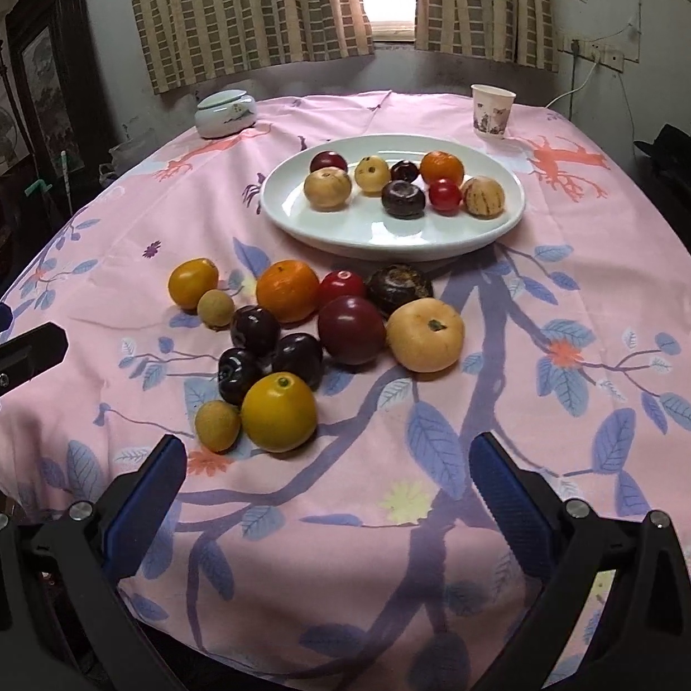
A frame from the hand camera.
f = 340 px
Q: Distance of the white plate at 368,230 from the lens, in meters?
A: It's about 0.287m away.
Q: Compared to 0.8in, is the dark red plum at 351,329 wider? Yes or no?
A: yes
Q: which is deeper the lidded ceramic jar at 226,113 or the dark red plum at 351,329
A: The lidded ceramic jar.
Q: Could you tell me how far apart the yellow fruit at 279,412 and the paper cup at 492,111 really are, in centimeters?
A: It's about 52.9cm.
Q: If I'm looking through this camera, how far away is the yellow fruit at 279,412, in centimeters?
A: Depth: 15.8cm.
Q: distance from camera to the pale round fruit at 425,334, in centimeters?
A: 18.2cm or so.
